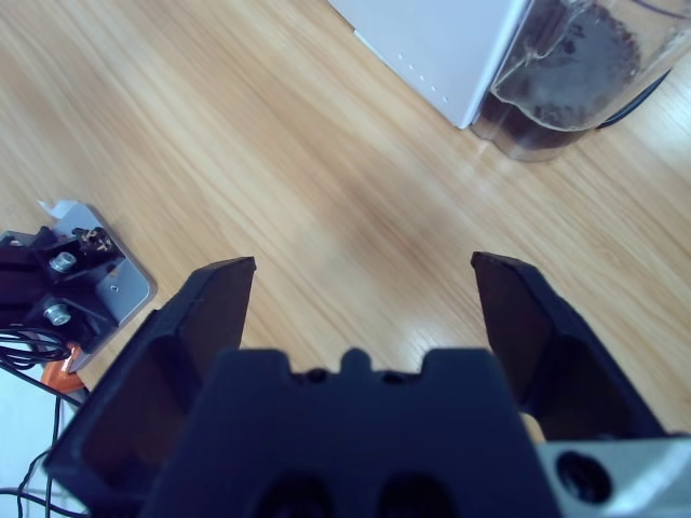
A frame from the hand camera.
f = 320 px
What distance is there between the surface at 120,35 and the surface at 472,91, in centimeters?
That's roughly 32 cm.
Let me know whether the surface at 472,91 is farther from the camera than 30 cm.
no
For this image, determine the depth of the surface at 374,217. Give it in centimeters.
Roughly 26 cm.
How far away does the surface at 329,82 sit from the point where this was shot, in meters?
Maybe 0.27 m.
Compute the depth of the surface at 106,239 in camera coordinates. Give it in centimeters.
Depth: 26 cm.
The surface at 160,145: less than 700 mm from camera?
yes
